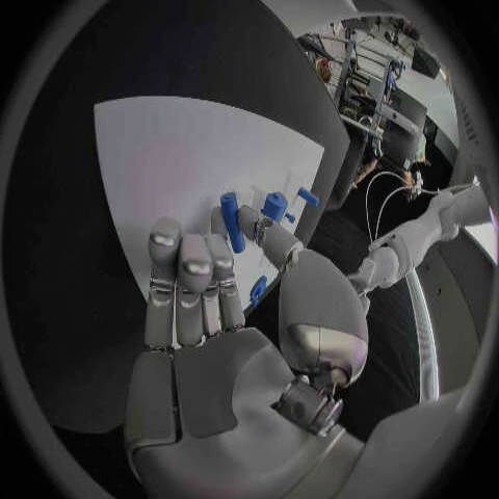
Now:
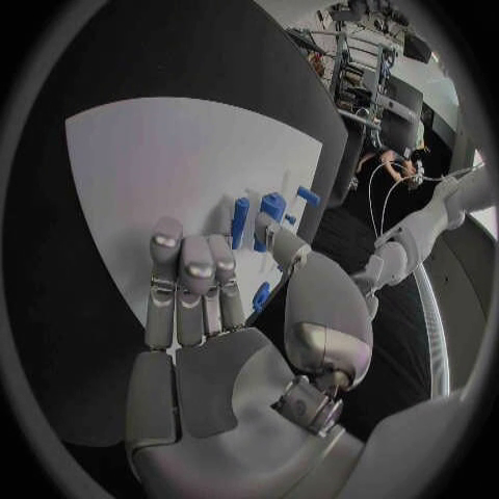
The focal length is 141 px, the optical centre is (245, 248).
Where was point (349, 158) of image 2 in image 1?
[350, 164]
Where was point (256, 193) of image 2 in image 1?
[261, 191]
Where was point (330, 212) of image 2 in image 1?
[327, 215]
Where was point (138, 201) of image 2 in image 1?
[158, 187]
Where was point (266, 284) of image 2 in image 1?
[263, 278]
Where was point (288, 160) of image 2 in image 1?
[291, 162]
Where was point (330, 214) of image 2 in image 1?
[327, 217]
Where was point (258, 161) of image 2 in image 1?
[264, 161]
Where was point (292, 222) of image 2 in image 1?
[291, 221]
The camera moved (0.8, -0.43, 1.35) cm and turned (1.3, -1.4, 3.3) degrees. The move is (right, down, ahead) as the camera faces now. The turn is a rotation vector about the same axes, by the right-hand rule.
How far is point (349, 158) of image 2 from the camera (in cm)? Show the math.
Same point in image 1: (350, 164)
Lens distortion: too large to triangulate
Estimated depth: about 93.4 cm
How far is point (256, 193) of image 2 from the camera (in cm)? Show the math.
Same point in image 1: (261, 191)
Lens distortion: too large to triangulate
Estimated depth: about 16.6 cm
